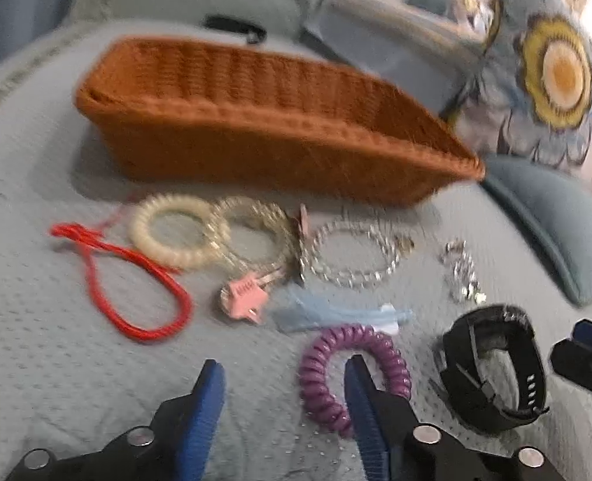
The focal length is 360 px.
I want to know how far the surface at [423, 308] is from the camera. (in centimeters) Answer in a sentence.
The surface at [423, 308] lies at roughly 20.1 centimeters from the camera.
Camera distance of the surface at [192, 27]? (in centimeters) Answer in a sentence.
From the viewpoint of this photo, the surface at [192, 27] is 84.1 centimeters away.
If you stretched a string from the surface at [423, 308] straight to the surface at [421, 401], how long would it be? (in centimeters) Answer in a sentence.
The real-world distance between the surface at [423, 308] and the surface at [421, 401] is approximately 6.3 centimeters.
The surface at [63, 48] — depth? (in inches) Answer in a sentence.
From where the picture was taken, the surface at [63, 48] is about 18.4 inches away.
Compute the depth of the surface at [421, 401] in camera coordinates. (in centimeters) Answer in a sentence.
The distance from the camera to the surface at [421, 401] is 15.3 centimeters.
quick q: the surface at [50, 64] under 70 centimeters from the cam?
yes
